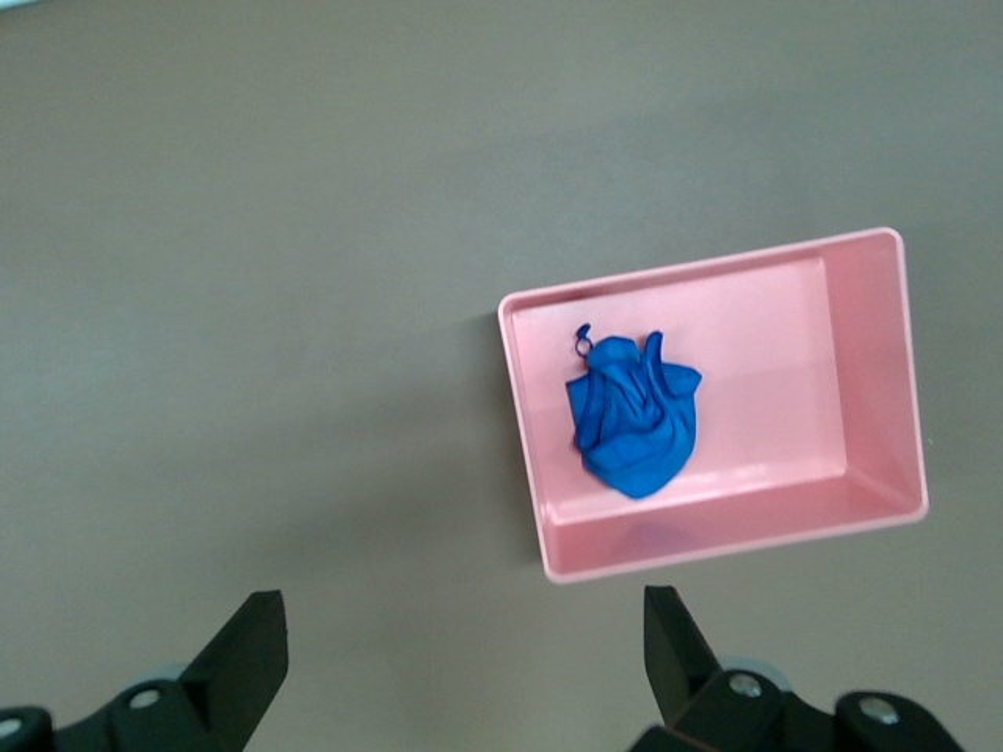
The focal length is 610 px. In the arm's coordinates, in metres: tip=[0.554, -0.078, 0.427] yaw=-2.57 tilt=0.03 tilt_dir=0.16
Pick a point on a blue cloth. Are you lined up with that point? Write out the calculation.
Blue cloth: at (632, 403)
Spot straight below the gripper: (500, 394)
Error right in the picture: about 0.120 m
Error up in the picture: about -0.006 m
Picture right, in the arm's axes = (cos(yaw), sin(yaw)) = (cos(-2.57), sin(-2.57)) = (-0.841, -0.541)
Picture up, in the arm's axes = (-sin(yaw), cos(yaw)) = (0.541, -0.841)
Move = error right * picture right + error up * picture up = 0.120 * (-0.841, -0.541) + (-0.006) * (0.541, -0.841) = (-0.104, -0.060) m
New position = tip + move = (0.554, -0.078) + (-0.104, -0.060) = (0.450, -0.138) m
Length of the move = sqrt((-0.104)^2 + (-0.060)^2) = 0.120 m
Lined up (within 0.02 m)? 0.120 >= 0.02, so no
